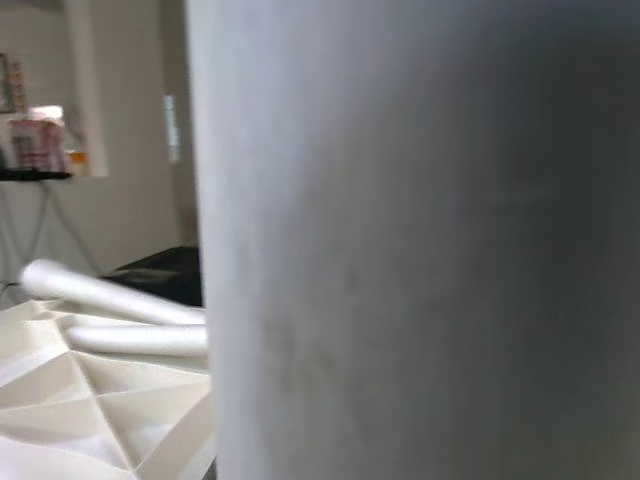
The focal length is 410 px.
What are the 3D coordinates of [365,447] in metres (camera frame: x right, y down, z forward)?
(0.010, 0.045, 0.086)

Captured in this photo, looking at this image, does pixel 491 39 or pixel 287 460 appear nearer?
pixel 491 39

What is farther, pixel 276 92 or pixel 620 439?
pixel 620 439

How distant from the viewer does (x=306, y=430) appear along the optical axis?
0.090 metres

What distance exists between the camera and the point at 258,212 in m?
0.081

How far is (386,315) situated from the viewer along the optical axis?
77 mm

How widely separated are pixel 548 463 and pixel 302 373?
0.173 ft

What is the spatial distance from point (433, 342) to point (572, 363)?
1.10 inches

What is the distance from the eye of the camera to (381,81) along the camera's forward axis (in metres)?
0.068

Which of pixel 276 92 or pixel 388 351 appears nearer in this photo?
pixel 276 92

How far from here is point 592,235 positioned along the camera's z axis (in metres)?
0.072

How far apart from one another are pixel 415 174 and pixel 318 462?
67 mm

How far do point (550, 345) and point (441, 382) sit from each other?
0.071 feet

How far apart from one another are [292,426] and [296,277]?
36mm

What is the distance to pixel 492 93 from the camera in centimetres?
6.6

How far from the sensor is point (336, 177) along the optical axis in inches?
2.88

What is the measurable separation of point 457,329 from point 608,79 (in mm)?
49

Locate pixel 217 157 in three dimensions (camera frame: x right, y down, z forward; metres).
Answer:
(-0.016, -0.013, 0.065)

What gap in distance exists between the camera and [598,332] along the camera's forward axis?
0.077m

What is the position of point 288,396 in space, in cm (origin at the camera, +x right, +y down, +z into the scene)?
(-0.7, 3.5, 9.0)

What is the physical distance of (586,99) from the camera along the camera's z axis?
65 millimetres
